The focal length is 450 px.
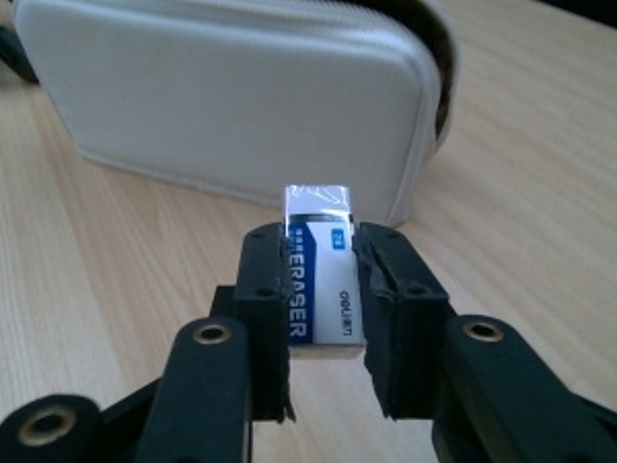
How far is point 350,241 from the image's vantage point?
3.95 inches

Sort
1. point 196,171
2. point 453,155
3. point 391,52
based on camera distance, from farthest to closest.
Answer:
1. point 453,155
2. point 196,171
3. point 391,52

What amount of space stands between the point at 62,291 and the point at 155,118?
3.73 inches

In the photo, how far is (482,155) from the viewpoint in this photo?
29.2 cm

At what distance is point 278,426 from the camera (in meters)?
0.17

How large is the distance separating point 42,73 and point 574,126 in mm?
340

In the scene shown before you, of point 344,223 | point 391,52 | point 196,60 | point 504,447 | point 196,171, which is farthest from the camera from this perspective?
point 196,171

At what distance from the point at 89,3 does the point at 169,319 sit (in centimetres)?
14.2

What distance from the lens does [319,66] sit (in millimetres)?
175

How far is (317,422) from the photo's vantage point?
0.17 metres

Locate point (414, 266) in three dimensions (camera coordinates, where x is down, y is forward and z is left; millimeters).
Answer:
(6, 83, -19)

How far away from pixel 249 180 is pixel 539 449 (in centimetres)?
20.2

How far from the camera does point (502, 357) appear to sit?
6.4cm

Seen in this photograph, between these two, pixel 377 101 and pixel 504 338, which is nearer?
pixel 504 338

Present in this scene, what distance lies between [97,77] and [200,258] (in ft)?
0.34

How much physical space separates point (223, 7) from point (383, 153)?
89 millimetres

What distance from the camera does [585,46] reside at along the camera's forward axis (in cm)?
42.0

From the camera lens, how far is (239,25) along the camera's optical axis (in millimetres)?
174

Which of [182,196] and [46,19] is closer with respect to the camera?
[46,19]

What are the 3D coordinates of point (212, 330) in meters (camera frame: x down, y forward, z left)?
(0.015, 0.069, 0.015)

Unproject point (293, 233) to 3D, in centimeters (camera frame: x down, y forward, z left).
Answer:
(0.0, 10.1, 0.4)

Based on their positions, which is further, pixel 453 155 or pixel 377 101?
pixel 453 155

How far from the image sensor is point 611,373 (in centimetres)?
18.9
